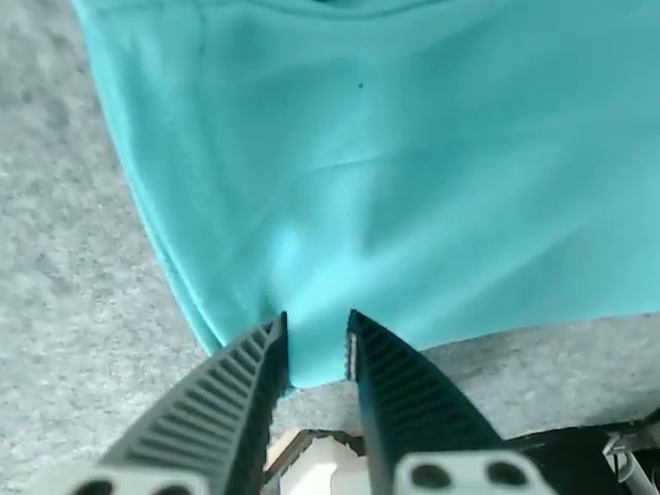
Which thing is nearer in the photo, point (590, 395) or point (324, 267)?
point (324, 267)

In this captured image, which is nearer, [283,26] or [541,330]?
[283,26]

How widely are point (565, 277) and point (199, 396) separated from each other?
145 millimetres

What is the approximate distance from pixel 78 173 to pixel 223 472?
0.09 metres

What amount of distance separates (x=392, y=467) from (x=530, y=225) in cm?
10.7

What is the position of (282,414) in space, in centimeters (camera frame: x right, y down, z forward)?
(-2.1, 7.4, 21.0)

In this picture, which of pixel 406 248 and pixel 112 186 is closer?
pixel 112 186

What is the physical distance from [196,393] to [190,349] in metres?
0.09

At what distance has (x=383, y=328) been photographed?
120 millimetres

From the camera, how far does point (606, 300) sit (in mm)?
190

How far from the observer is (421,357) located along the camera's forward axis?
0.11m

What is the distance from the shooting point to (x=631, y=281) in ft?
0.60

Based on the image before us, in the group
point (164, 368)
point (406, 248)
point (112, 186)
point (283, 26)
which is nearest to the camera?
point (283, 26)

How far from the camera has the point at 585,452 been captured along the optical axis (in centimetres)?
27.6

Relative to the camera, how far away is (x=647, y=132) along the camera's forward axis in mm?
138

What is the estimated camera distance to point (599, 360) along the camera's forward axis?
22.4 centimetres

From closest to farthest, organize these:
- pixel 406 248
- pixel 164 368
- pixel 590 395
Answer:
pixel 406 248 < pixel 164 368 < pixel 590 395

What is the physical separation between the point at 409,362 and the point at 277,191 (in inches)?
2.27

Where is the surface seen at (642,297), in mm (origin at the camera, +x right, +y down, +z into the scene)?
(130, 20, 193)

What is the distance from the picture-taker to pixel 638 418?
27.5 centimetres

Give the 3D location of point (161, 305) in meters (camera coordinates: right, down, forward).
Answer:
(-0.057, 0.020, 0.159)

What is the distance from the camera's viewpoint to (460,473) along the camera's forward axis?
0.07m

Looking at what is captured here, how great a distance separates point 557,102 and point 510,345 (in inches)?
4.52
